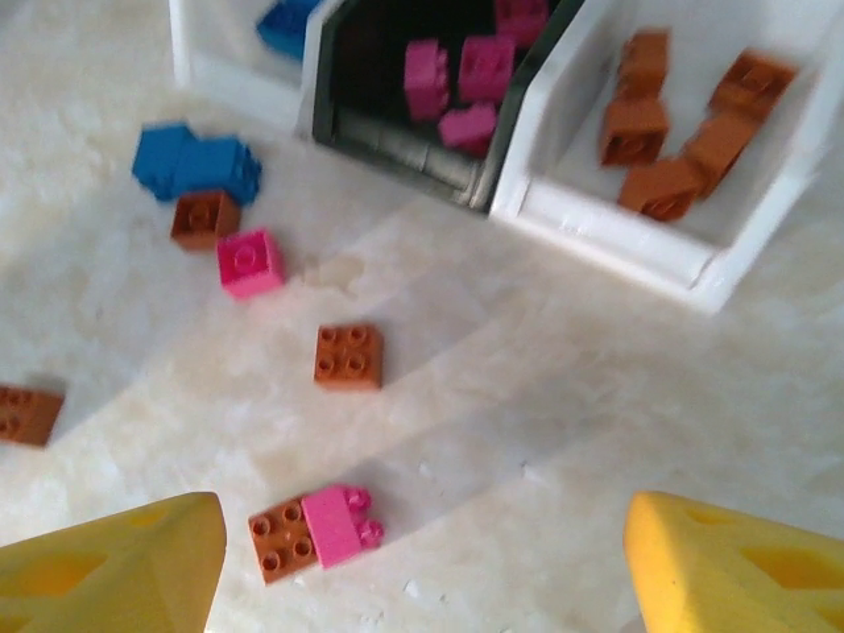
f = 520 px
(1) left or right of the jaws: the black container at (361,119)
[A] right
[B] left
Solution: [B] left
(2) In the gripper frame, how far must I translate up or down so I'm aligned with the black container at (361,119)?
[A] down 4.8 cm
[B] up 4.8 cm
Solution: [B] up 4.8 cm
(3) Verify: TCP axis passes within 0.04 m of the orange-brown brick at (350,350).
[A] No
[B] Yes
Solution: [A] No
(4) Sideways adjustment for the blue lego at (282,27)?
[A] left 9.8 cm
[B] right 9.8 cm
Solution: [A] left 9.8 cm
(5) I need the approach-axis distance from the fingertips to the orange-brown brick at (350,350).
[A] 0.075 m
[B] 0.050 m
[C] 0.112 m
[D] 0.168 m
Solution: [D] 0.168 m
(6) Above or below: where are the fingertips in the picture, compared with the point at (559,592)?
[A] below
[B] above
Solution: [B] above
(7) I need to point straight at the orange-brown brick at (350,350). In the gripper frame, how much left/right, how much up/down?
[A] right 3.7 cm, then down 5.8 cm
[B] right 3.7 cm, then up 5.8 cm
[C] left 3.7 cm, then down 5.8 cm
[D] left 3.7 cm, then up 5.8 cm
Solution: [C] left 3.7 cm, then down 5.8 cm
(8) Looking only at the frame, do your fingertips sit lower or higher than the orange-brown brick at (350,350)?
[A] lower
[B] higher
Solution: [A] lower
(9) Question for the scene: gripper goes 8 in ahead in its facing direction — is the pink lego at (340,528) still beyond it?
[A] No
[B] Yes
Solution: [A] No
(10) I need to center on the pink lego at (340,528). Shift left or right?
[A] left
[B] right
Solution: [A] left
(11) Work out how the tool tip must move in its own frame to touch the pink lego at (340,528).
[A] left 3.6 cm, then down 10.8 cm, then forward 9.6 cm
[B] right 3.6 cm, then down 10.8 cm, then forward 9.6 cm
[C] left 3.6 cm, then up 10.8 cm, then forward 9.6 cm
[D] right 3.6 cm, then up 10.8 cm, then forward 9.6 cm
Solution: [A] left 3.6 cm, then down 10.8 cm, then forward 9.6 cm
